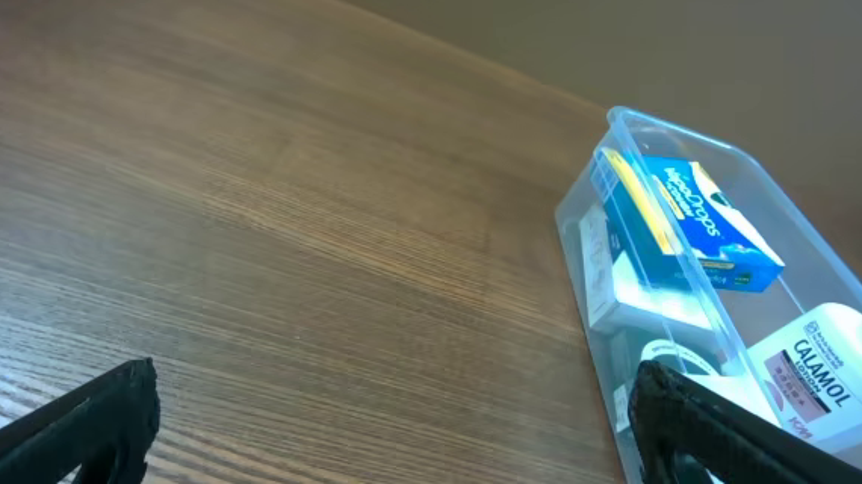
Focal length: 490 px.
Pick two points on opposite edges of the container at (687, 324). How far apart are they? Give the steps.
Physical size ≈ 16.6 cm
Edges: (579, 313), (809, 224)
Size in pixels = √((809 - 579)² + (313 - 224)²) = 247 px
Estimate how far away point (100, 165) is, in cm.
29.3
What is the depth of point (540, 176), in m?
0.444
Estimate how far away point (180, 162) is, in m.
0.315
